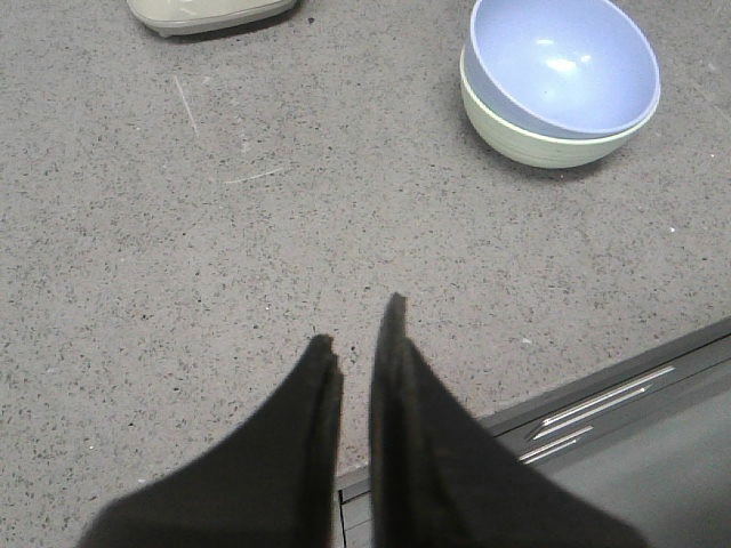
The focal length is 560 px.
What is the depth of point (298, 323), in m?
0.339
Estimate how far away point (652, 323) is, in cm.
34.3
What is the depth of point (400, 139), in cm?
42.1
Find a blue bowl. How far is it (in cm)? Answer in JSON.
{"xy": [567, 69], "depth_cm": 43.5}
